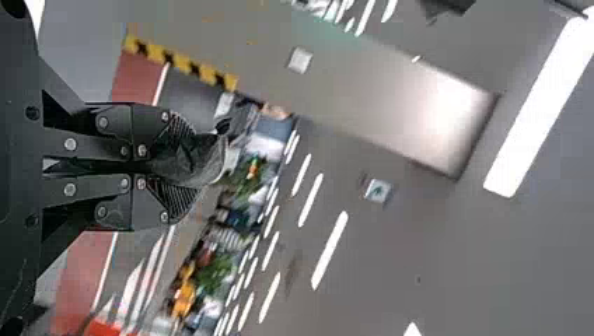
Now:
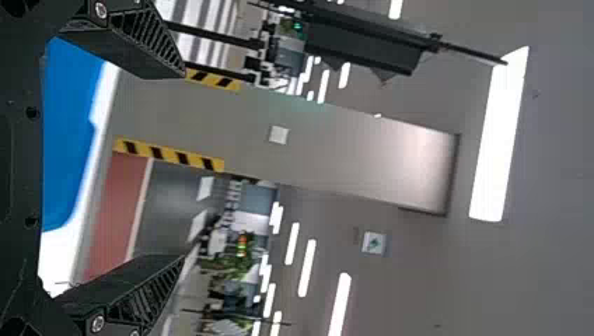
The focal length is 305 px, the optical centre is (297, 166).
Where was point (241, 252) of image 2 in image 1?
[251, 174]
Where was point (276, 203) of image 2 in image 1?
[294, 132]
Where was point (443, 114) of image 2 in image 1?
[488, 69]
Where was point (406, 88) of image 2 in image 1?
[454, 30]
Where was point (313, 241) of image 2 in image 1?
[320, 177]
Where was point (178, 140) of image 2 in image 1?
[192, 49]
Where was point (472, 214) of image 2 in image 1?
[486, 185]
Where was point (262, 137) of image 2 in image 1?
[282, 62]
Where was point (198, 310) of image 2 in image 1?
[204, 218]
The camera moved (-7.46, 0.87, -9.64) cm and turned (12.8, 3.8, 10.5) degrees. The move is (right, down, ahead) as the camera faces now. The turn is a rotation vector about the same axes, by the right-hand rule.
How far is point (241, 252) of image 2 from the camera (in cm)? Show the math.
Match in image 1: (251, 174)
Lens distortion: small
With the camera's turn undone = (251, 174) rotated by (-12.8, -3.8, -10.5) degrees = (237, 255)
Disparity in x = 237 - 241 = -4 px, too small to triangulate
Estimated depth ≈ 662.4 cm
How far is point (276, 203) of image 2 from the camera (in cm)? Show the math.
Match in image 1: (294, 132)
Lens distortion: small
With the camera's turn undone = (294, 132) rotated by (-12.8, -3.8, -10.5) degrees = (274, 203)
Disparity in x = 274 - 276 = -2 px, too small to triangulate
Estimated depth ≈ 687.7 cm
